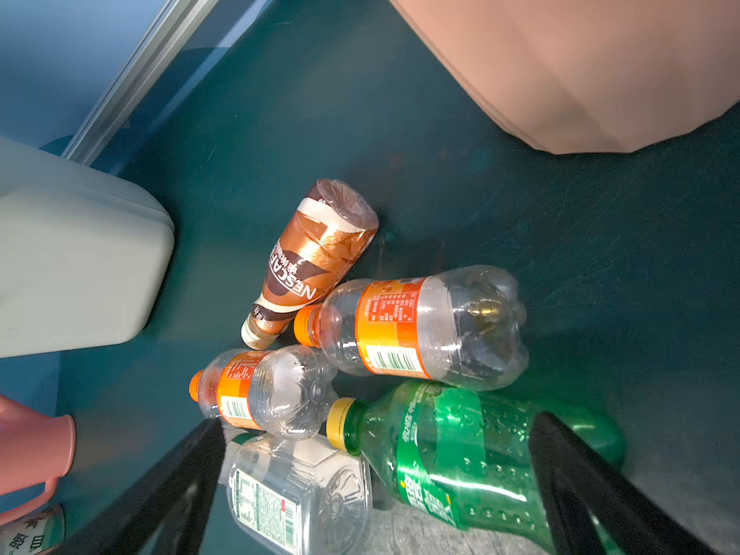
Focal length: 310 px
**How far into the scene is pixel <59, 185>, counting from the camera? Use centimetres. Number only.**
32.3

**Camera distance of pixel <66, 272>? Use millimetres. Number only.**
332

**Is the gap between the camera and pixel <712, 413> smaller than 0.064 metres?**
no

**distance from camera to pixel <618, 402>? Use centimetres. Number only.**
16.8

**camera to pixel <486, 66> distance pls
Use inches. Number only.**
4.4

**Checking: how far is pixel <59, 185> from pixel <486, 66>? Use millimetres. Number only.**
433

